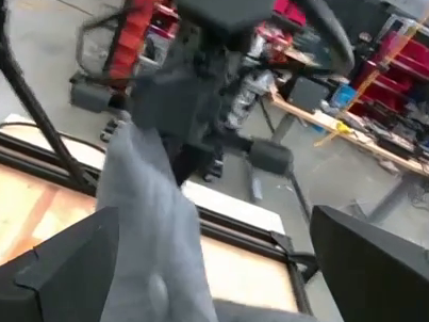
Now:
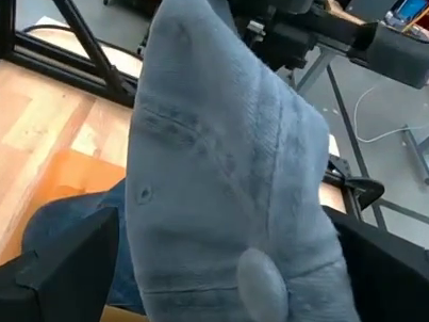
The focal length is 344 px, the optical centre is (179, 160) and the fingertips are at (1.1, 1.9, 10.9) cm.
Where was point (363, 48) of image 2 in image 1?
[248, 153]
